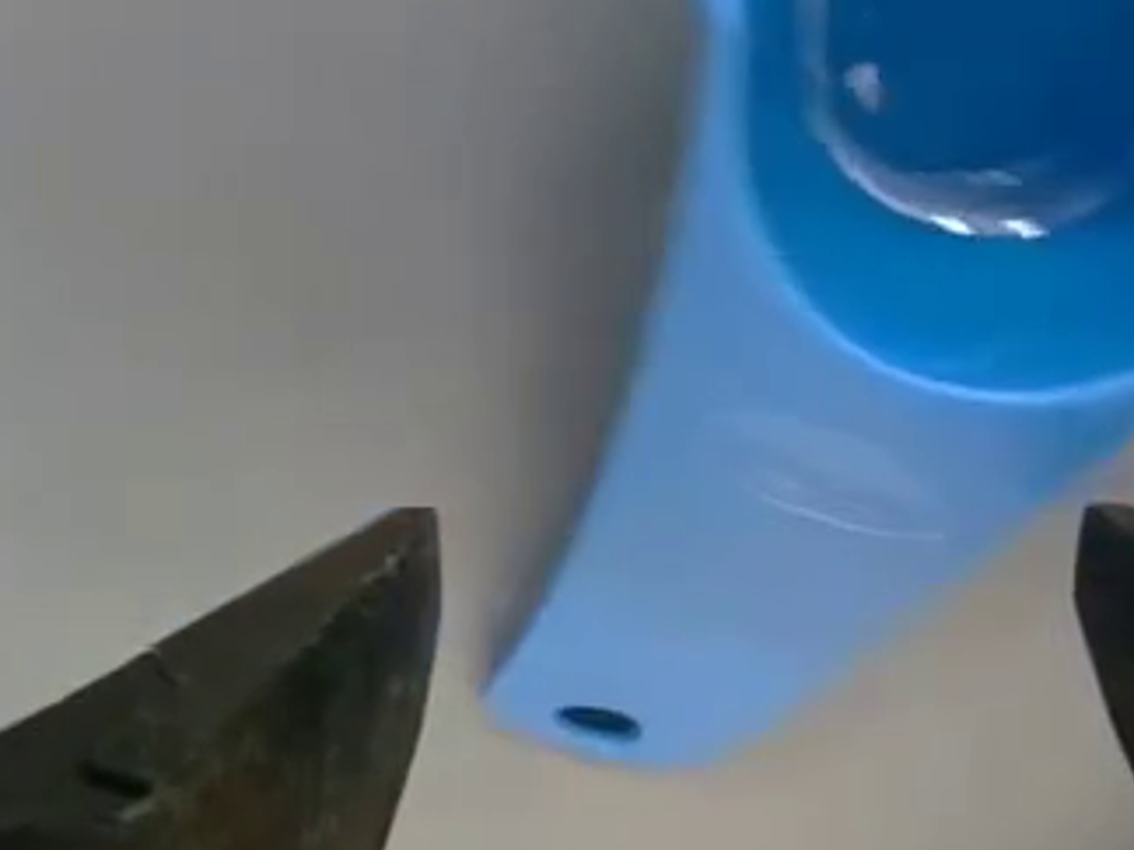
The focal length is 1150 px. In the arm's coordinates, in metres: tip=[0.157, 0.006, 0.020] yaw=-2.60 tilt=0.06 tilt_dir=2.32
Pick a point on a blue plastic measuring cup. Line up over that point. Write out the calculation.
Blue plastic measuring cup: pixel (1072, 85)
Spot straight below the gripper: (778, 496)
Gap right in the image ≈ 0.029 m
Gap up in the image ≈ 0.041 m
Image right, in the arm's axes = (cos(yaw), sin(yaw)) = (cos(-2.60), sin(-2.60)) = (-0.857, -0.516)
Image up, in the arm's axes = (-sin(yaw), cos(yaw)) = (0.516, -0.857)
Move = gap right * image right + gap up * image up = 0.029 * (-0.857, -0.516) + 0.041 * (0.516, -0.857) = (-0.004, -0.050) m
New position = tip + move = (0.157, 0.006) + (-0.004, -0.050) = (0.153, -0.044) m
Length of the move = sqrt((-0.004)^2 + (-0.050)^2) = 0.050 m
Lined up already (within 0.02 m)? 0.050 >= 0.02, so no
